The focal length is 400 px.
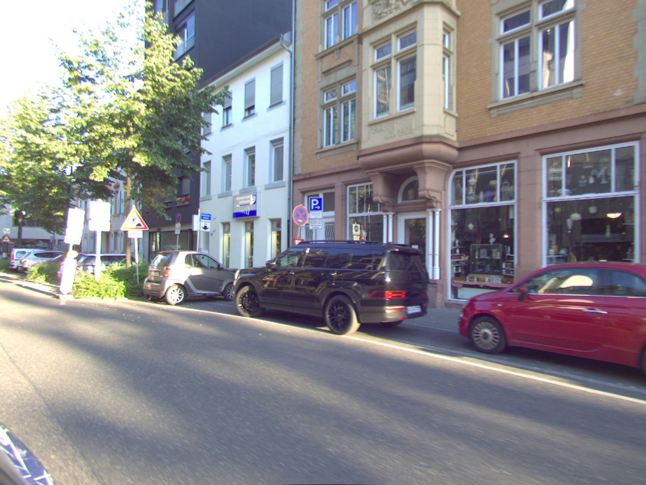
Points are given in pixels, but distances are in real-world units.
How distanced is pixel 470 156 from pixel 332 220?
5.84 metres

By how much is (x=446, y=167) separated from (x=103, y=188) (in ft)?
66.0

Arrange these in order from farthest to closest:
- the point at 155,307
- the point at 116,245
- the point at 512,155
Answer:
the point at 116,245
the point at 155,307
the point at 512,155

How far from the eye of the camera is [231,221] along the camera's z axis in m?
20.1

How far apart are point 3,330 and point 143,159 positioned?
827 centimetres

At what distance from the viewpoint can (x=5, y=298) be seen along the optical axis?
13.3 m

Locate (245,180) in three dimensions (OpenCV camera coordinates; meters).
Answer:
(-3.74, -2.91, 19.61)

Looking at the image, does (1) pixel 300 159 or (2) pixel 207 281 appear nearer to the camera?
(2) pixel 207 281

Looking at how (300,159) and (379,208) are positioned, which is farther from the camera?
(300,159)

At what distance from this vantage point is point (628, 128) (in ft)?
27.6

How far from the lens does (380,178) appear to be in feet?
39.7

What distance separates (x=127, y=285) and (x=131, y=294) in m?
0.81

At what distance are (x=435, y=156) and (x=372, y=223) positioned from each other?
5492mm

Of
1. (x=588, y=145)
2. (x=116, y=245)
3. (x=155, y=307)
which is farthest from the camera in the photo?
(x=116, y=245)

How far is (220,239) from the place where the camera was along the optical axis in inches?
829

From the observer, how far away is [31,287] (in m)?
18.2

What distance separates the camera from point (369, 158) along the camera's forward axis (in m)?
11.9

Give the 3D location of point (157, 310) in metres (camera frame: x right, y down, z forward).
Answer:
(-4.30, 1.72, 10.53)

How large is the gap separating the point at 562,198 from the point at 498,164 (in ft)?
5.93

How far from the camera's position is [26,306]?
11.1m

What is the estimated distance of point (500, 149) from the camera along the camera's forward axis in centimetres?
1033

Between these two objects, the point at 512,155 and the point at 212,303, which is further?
the point at 212,303

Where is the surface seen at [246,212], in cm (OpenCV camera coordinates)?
(-351, -135, 1875)
